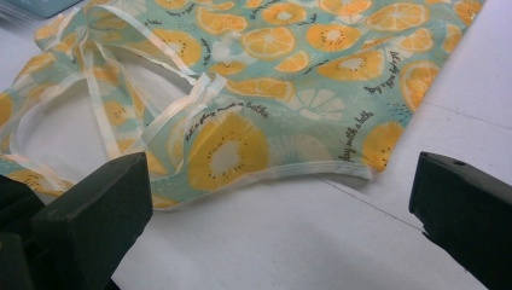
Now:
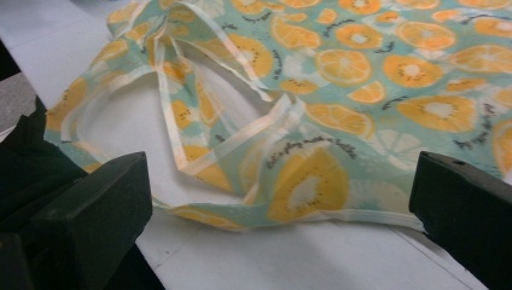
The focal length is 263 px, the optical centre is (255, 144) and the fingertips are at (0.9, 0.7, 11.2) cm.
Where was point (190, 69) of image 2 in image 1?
[118, 69]
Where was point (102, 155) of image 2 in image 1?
[35, 163]
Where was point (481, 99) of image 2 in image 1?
[388, 49]
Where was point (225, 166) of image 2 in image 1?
[154, 150]
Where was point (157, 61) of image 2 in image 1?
[86, 66]
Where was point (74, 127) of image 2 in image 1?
[6, 143]
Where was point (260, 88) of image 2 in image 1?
[189, 75]
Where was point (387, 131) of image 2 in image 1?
[305, 90]
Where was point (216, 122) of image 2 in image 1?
[145, 112]
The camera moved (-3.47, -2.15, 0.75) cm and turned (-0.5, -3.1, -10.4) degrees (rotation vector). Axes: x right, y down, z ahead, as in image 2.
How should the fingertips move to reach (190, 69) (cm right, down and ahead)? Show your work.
In image 1: (118, 69)
Lens distortion: small
With the camera's turn undone = (118, 69) rotated by (0.5, 3.1, 10.4) degrees = (151, 47)
Parallax in x = 151 - 190 = -39 px
Pixels from centre = 151 - 255 = -104 px
Depth = (focal length * move right - pixels from centre * move ahead) / parallax = (263 * (-3.47) - (-104) * 0.75) / (-39) = (-912.61 - (-78)) / (-39) = -834.61 / (-39) = 21.4 cm
Right of the camera = (x - centre x) * depth / focal length = (190 - 255) * 21.4 / 263 = -5.3 cm
Down from the camera = (y - centre y) * depth / focal length = (69 - 144) * 21.4 / 263 = -6.1 cm
From the fingertips = (right, down, depth) - fingertips = (-5.3, -6.1, 21.4) - (0.9, 0.7, 11.2) = (-6.2, -6.8, 10.2) cm
Between the fingers? no
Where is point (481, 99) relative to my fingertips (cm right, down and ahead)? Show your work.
In image 1: (388, 49)
Lens distortion: small
With the camera's turn undone = (388, 49) rotated by (0.5, 3.1, 10.4) degrees = (423, 71)
Parallax in x = 423 - 481 = -58 px
Pixels from centre = 423 - 255 = 168 px
Depth = (focal length * move right - pixels from centre * move ahead) / parallax = (263 * (-3.47) - 168 * 0.75) / (-58) = (-912.61 - 126) / (-58) = -1038.61 / (-58) = 17.9 cm
Right of the camera = (x - centre x) * depth / focal length = (481 - 255) * 17.9 / 263 = 15.4 cm
Down from the camera = (y - centre y) * depth / focal length = (99 - 144) * 17.9 / 263 = -3.1 cm
From the fingertips = (right, down, depth) - fingertips = (15.4, -3.1, 17.9) - (0.9, 0.7, 11.2) = (14.5, -3.8, 6.7) cm
Between the fingers? no
